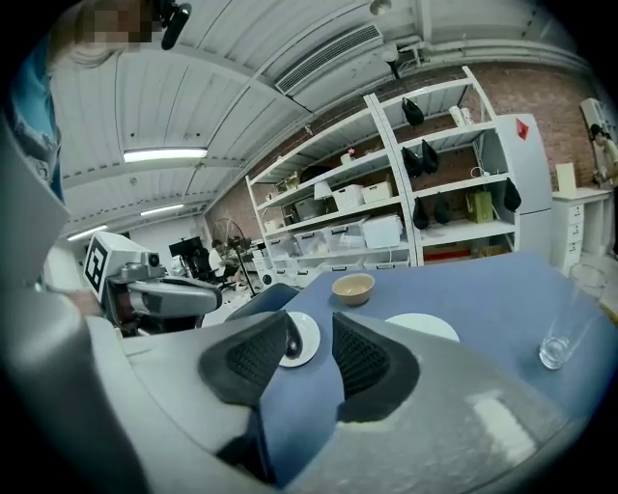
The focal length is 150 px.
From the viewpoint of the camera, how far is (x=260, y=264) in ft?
8.972

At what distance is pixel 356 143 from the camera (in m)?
1.625

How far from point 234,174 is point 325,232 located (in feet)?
10.099

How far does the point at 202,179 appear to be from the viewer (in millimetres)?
3131

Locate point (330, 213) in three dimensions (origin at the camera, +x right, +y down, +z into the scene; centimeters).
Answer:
(22.4, -28.8, 152.7)

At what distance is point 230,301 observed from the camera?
240.4cm

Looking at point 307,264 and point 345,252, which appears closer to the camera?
point 345,252

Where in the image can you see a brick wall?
(541,82)

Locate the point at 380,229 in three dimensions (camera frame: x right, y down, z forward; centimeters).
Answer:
(61.7, -10.0, 118.9)

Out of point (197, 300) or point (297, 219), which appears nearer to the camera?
point (197, 300)

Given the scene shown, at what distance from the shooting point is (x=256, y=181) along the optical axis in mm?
2041

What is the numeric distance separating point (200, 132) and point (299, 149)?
1708 millimetres

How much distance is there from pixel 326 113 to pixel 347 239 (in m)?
1.886

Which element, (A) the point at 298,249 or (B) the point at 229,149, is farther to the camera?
(B) the point at 229,149

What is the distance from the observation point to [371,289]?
34.2 cm

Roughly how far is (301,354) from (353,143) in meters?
2.121

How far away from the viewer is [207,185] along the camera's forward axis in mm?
3575

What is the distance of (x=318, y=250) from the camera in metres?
1.725
